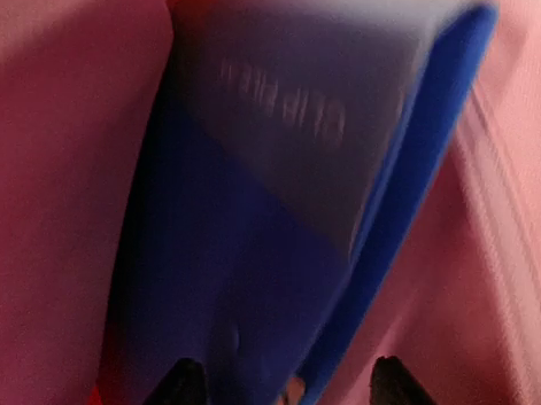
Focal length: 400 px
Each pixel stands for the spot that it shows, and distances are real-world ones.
distance the spot at pixel (327, 298) to the spot at pixel (277, 391) - 2.9 cm
the spot at pixel (5, 397) distance to camera - 7.8 cm
distance from camera to the spot at pixel (281, 137) - 8.5 cm
distance between the spot at pixel (210, 341) and the spot at pixel (283, 187) - 4.6 cm
camera-to-spot at pixel (283, 187) distance - 8.6 cm
the spot at pixel (292, 166) camera range - 8.4 cm
camera-to-spot at pixel (327, 298) distance - 8.1 cm
